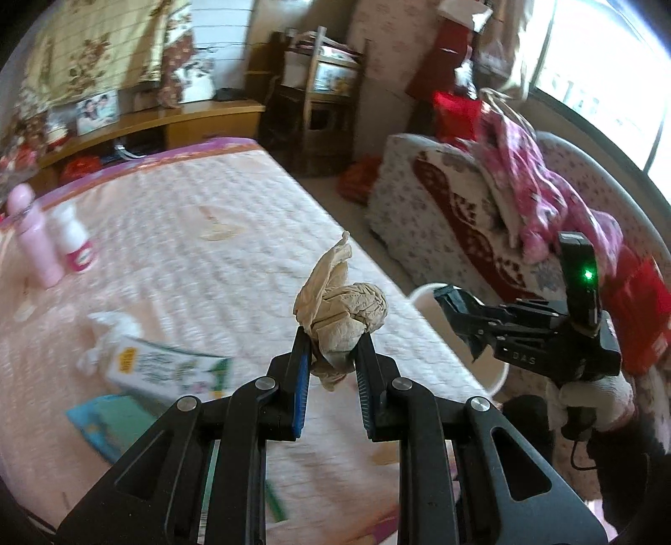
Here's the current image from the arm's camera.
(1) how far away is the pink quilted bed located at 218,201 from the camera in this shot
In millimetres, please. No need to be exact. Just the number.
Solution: 428
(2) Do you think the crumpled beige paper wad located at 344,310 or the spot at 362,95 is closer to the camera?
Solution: crumpled beige paper wad located at 344,310
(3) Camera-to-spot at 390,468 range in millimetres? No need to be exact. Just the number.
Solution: 199
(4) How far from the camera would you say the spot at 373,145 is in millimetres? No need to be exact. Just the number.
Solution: 1521
